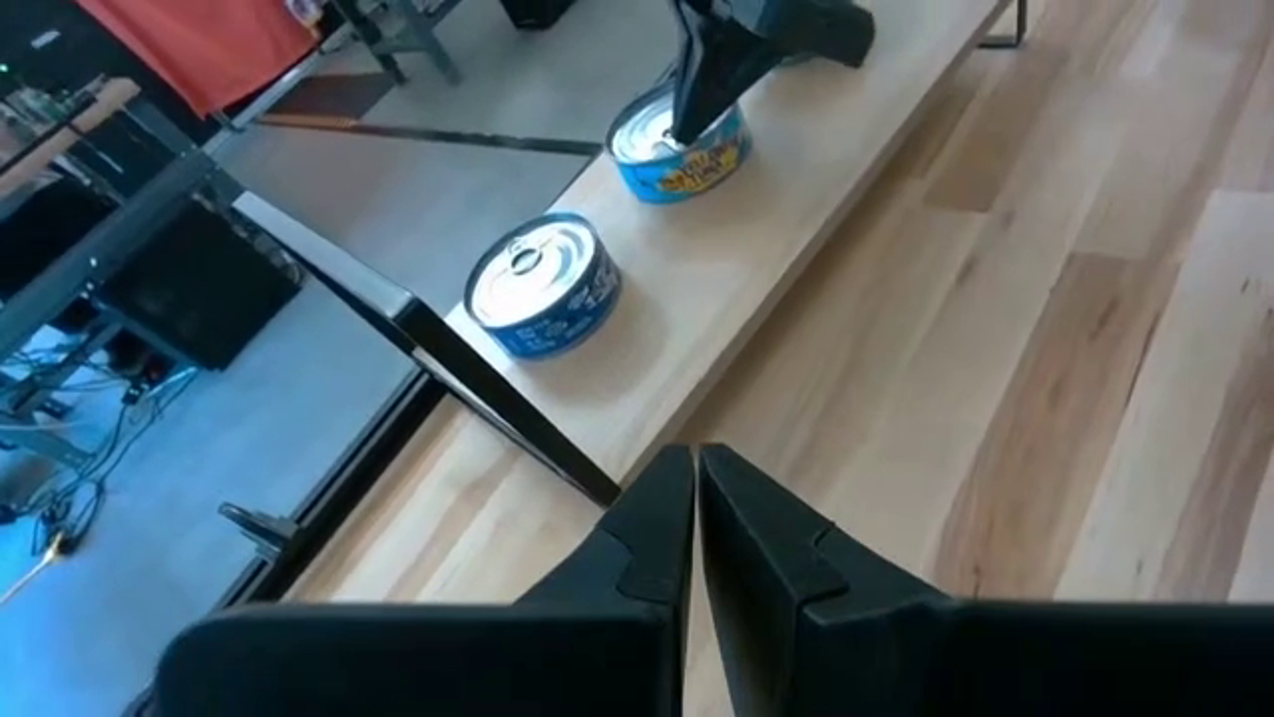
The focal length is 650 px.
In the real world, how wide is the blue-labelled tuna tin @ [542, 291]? roughly 78 mm
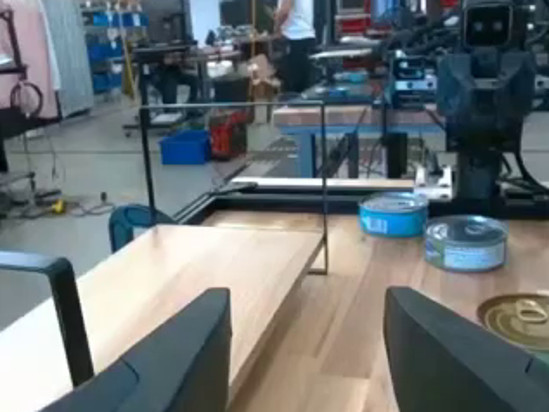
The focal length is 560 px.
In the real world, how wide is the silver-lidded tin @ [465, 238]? roughly 78 mm
